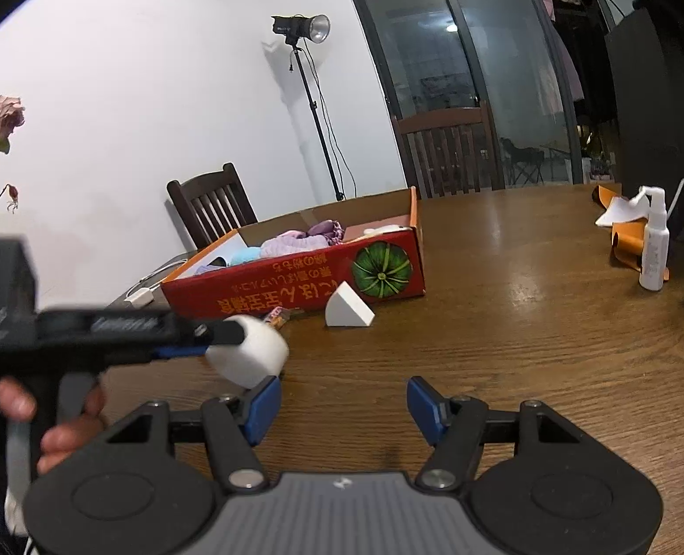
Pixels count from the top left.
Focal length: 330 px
camera range to the white wedge sponge at pixel (346,311): 30 cm
depth at the surface at (498,320): 25 cm
the table at pixel (519,296) range from camera: 27 cm
the surface at (369,330) depth value: 29 cm
camera-to-surface at (298,78) distance: 175 cm
